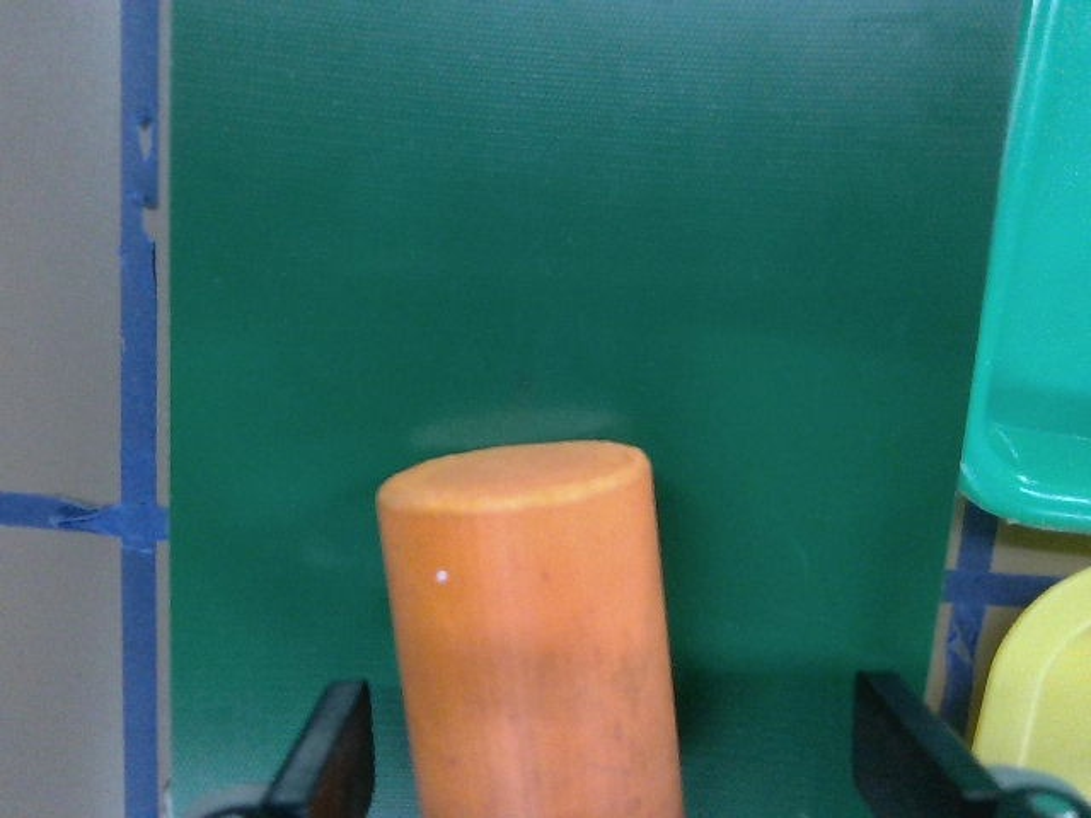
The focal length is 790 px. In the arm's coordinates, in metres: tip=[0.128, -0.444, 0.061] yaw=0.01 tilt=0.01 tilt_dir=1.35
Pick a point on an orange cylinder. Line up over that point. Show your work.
Orange cylinder: at (520, 549)
Where the gripper would land: (607, 694)
Offset right in the picture ~ -0.016 m
Offset up in the picture ~ 0.041 m
Picture right, in the arm's axes = (cos(yaw), sin(yaw)) = (cos(0.01), sin(0.01)) = (1.000, 0.010)
Picture up, in the arm's axes = (-sin(yaw), cos(yaw)) = (-0.010, 1.000)
Move = offset right * picture right + offset up * picture up = -0.016 * (1.000, 0.010) + 0.041 * (-0.010, 1.000) = (-0.016, 0.041) m
Target = tip + move = (0.128, -0.444) + (-0.016, 0.041) = (0.112, -0.403) m
Length of the move = sqrt((-0.016)**2 + 0.041**2) = 0.044 m
Already lined up (within 0.02 m)? 0.044 >= 0.02, so no
